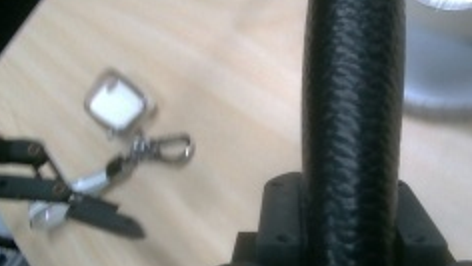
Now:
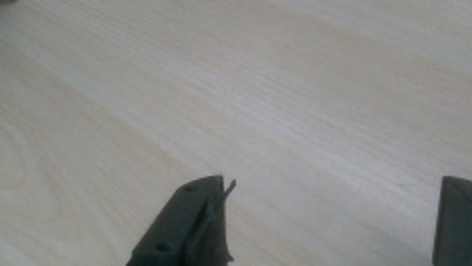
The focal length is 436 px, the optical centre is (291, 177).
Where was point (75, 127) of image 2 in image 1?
out of view
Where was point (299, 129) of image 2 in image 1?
out of view
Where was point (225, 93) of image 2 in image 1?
out of view
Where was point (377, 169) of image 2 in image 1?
out of view
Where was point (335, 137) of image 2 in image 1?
out of view
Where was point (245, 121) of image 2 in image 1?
out of view
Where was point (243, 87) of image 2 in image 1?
out of view
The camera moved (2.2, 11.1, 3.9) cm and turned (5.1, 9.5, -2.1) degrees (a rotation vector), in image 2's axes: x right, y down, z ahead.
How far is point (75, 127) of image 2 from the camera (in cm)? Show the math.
Match in image 1: out of view, so can't triangulate
Depth by eye ≈ 19.5 cm
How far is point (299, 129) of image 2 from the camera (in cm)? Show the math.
Match in image 1: out of view, so can't triangulate
Depth by eye ≈ 16.2 cm
